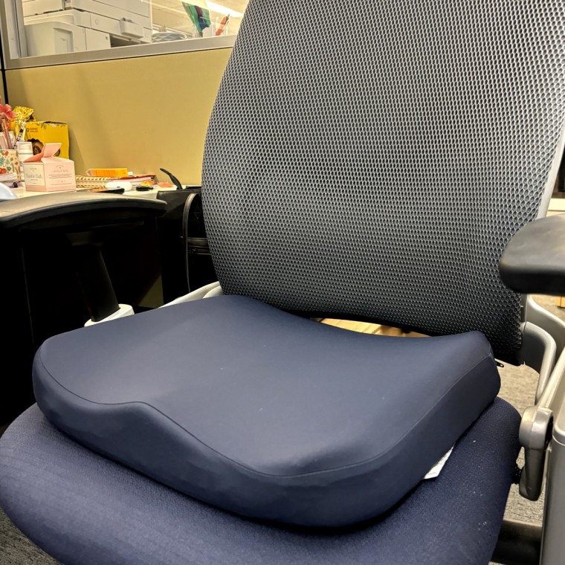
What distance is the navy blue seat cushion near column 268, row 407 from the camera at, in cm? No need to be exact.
Somewhere near 83cm.
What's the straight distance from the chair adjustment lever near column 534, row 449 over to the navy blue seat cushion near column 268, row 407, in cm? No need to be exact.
About 27cm.
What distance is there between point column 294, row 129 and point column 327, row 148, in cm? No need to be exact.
The distance is about 5cm.
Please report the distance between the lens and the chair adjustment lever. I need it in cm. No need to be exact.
About 80cm from the camera.
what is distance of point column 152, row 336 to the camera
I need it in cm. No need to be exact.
The depth is 97cm.
